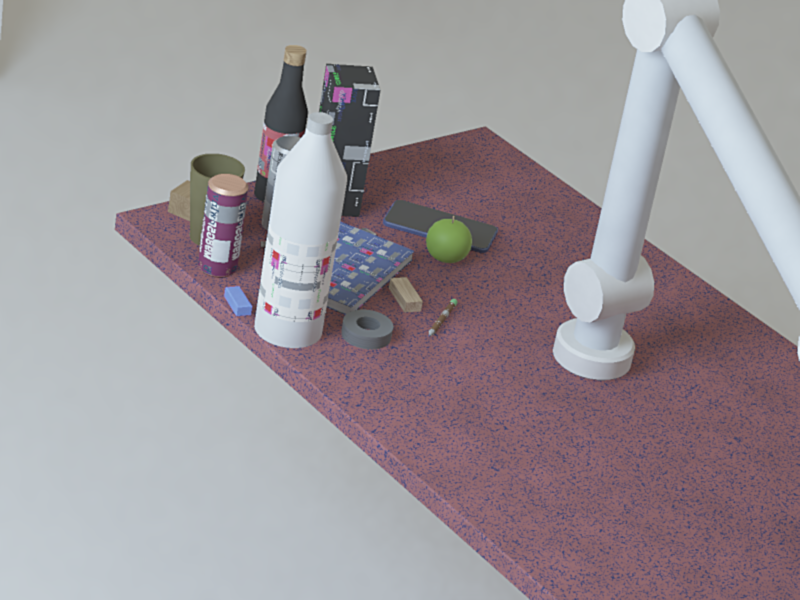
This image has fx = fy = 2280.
pixel (x=170, y=529) vs the block at (x=238, y=301) nearer	the block at (x=238, y=301)
estimated depth of the phone at (x=426, y=219)	3.24 m
the block at (x=238, y=301) to the phone at (x=426, y=219) dist	0.39 m
closer one (pixel (x=571, y=203), pixel (x=291, y=153))	pixel (x=291, y=153)
